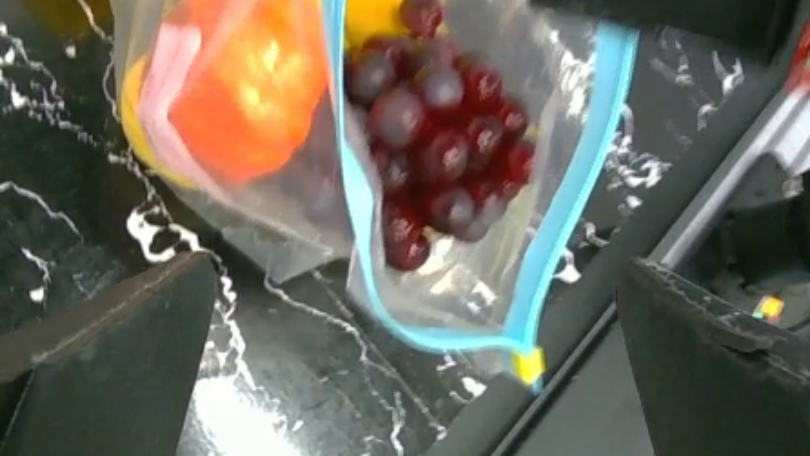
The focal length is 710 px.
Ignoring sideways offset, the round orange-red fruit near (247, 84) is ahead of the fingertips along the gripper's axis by 0.100 metres.
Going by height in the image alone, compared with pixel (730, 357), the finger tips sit higher.
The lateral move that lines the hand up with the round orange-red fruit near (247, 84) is 0.058 metres to the left.
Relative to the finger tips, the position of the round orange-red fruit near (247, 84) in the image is higher.
